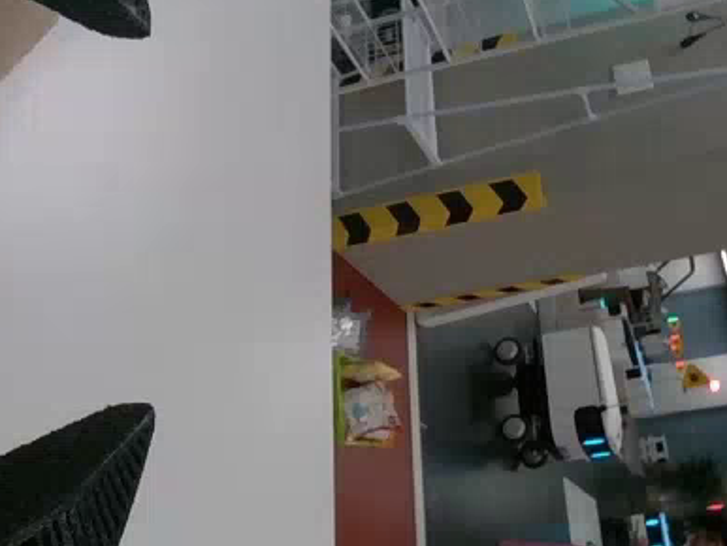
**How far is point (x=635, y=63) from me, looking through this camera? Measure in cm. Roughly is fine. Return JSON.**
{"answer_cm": 240}

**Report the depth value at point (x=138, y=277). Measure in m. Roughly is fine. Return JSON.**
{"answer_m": 0.46}

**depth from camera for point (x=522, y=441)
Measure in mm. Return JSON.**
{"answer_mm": 4633}

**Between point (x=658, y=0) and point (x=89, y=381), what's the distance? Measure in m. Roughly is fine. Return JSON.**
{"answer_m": 2.00}

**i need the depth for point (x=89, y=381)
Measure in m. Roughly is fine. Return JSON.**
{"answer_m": 0.41}

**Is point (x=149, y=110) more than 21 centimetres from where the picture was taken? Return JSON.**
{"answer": true}

